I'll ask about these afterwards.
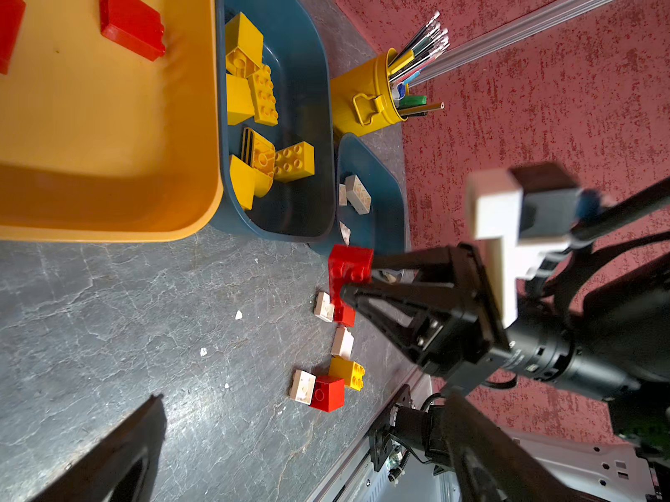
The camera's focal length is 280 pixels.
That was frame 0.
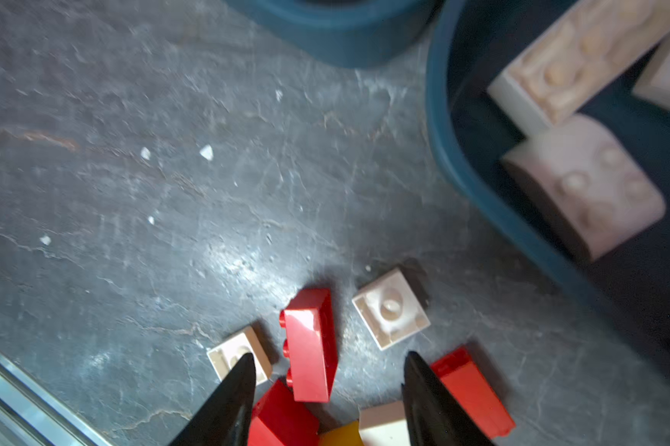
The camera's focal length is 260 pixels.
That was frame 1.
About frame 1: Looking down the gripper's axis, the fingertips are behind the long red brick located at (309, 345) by 3.2 cm.
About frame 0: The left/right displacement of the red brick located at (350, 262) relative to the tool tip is 3.7 cm right.
